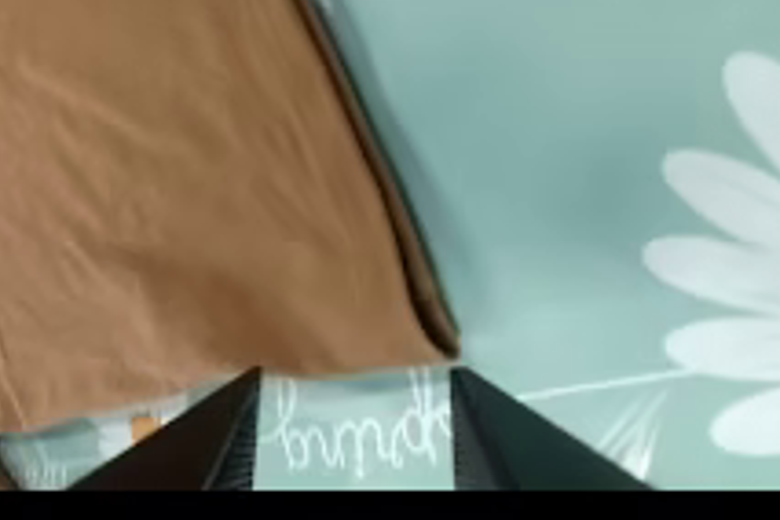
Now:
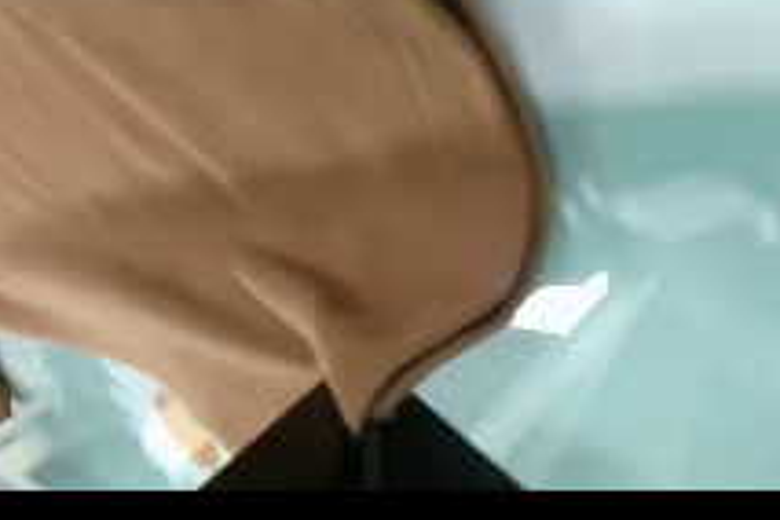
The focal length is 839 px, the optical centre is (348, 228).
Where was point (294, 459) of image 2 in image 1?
on the gripper
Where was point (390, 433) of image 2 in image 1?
on the gripper
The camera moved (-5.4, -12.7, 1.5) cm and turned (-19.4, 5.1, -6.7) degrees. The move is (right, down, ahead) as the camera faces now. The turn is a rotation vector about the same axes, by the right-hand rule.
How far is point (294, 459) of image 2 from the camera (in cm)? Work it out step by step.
Same point in image 1: it moves with the camera, so can't triangulate
Depth by eye ≈ 14.0 cm
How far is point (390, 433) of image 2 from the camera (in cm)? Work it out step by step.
Same point in image 1: it moves with the camera, so can't triangulate
Depth by eye ≈ 15.7 cm
